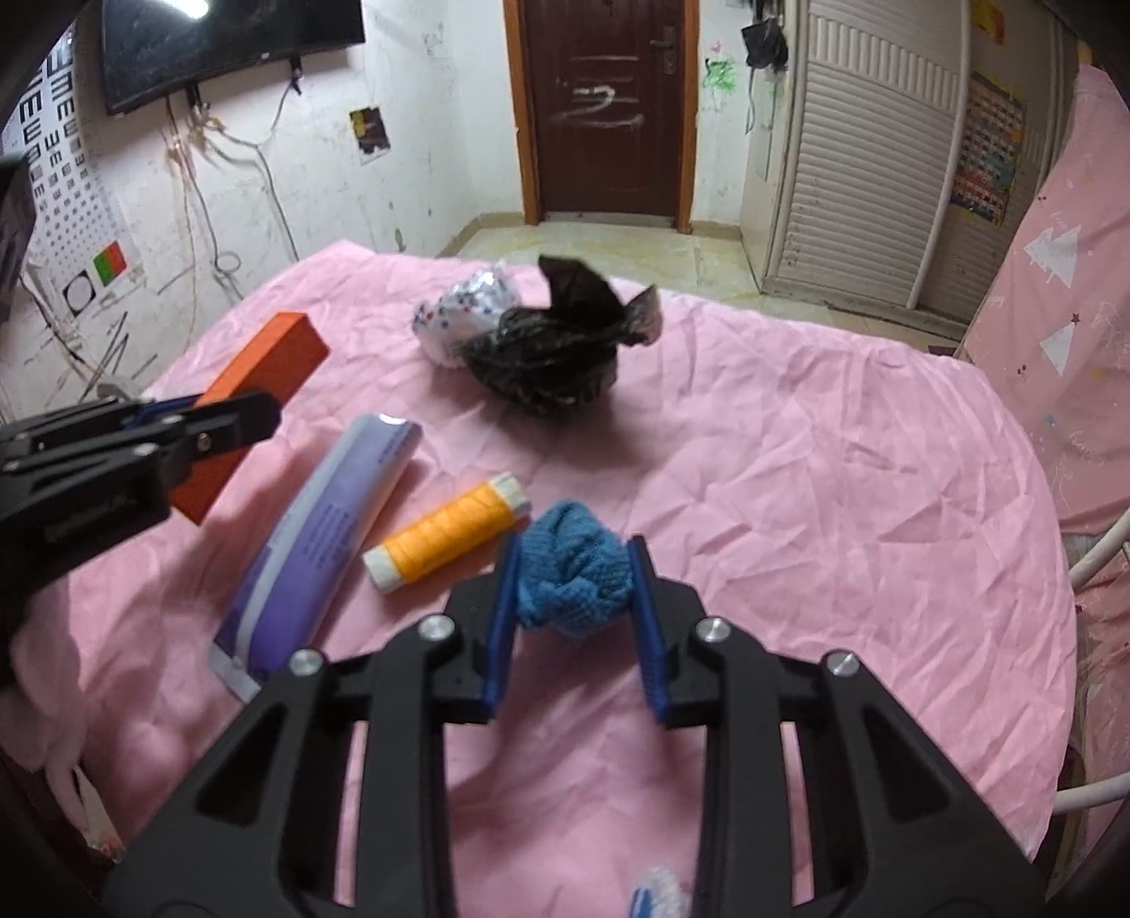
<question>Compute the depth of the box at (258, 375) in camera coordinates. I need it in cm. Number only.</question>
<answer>13</answer>
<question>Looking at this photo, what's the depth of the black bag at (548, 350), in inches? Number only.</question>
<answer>6</answer>
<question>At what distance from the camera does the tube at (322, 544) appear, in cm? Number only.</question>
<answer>12</answer>
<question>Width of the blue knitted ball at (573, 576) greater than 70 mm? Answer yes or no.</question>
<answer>No</answer>
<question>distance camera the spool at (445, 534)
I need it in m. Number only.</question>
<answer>0.13</answer>
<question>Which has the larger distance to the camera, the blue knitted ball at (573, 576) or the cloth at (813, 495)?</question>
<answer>cloth</answer>
